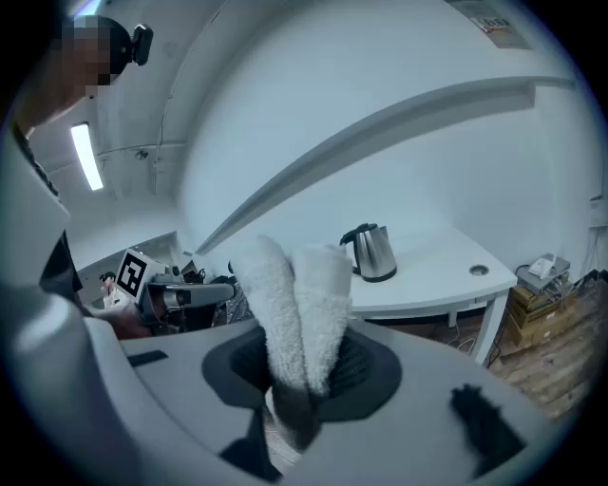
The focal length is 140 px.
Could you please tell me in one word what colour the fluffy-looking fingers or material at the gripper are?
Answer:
White
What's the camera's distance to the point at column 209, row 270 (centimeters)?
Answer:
Roughly 283.3 centimetres.
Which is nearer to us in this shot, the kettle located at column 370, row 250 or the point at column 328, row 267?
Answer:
The point at column 328, row 267 is nearer.
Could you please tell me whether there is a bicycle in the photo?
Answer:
No, there is no bicycle to be seen in the photo.
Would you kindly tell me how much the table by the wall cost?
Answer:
I'm sorry, but the photo doesn't show what the table cost.
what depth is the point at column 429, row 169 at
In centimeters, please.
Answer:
Estimated at 58.6 centimetres.
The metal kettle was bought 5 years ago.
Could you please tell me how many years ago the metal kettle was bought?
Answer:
The metal kettle was bought 5 years ago.
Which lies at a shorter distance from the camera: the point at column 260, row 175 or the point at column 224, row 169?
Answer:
The point at column 260, row 175, by the look of it.
